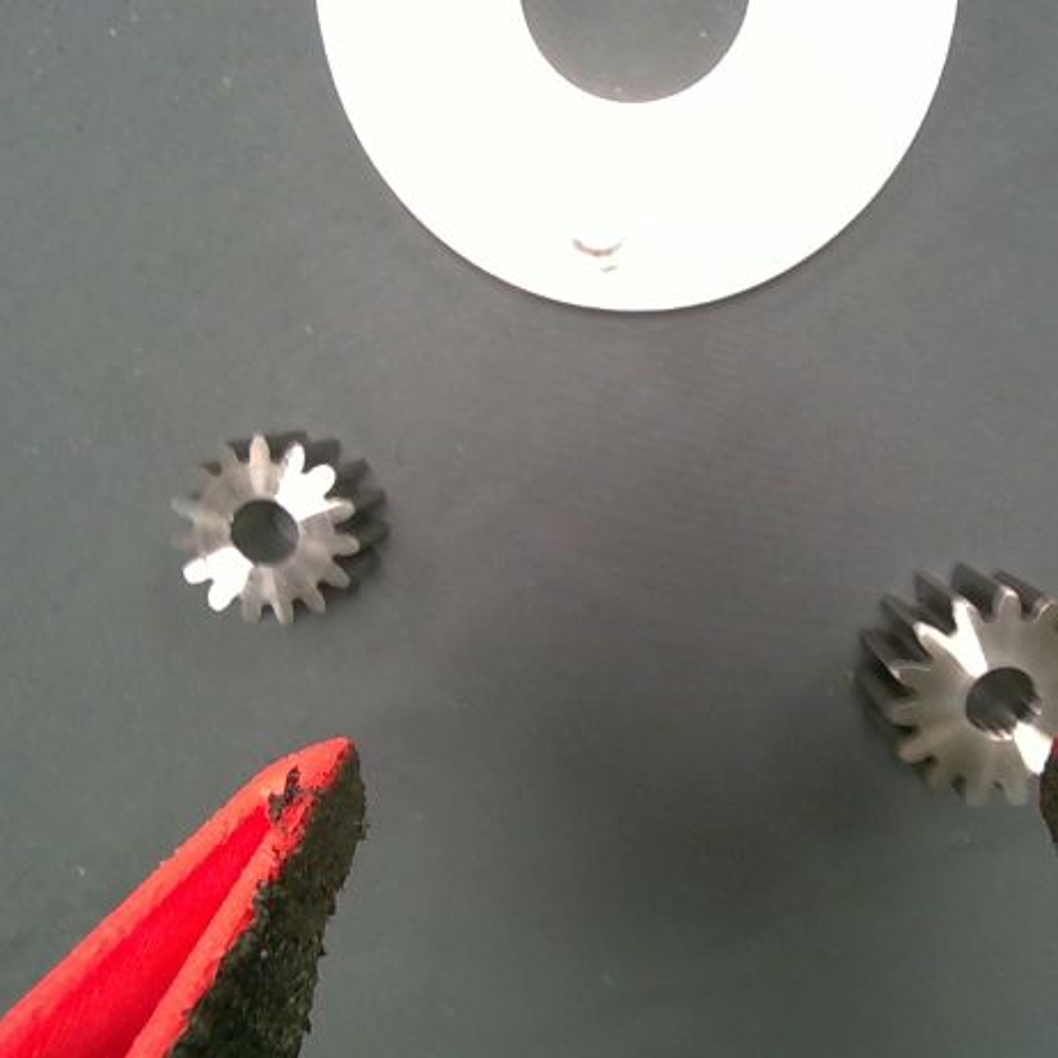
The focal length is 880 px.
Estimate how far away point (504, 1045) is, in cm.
24.0
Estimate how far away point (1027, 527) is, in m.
0.215
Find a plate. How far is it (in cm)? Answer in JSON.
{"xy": [846, 184], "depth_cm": 19.7}
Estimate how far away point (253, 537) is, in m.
0.213
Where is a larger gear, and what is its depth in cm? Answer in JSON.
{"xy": [985, 683], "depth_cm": 20.8}
